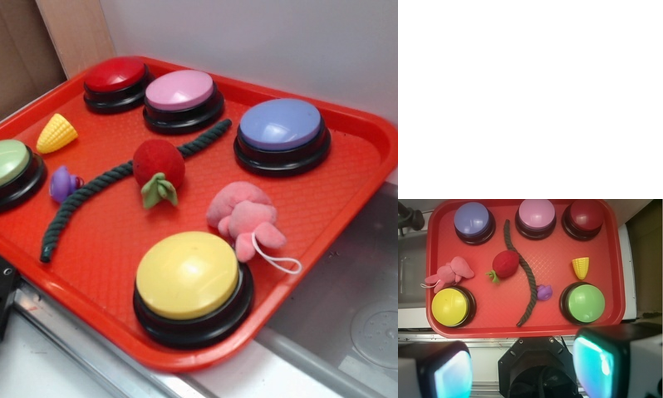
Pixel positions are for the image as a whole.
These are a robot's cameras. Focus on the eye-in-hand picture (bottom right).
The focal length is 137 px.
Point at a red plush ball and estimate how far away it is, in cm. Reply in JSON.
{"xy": [506, 263], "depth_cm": 26.4}
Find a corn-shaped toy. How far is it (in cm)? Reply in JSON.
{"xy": [580, 267], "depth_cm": 27.2}
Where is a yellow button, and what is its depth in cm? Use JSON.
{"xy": [450, 307], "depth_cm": 25.7}
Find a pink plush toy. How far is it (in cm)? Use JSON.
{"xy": [451, 272], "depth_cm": 27.0}
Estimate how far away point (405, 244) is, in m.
0.305
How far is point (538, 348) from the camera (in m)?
0.272
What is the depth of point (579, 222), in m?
0.274
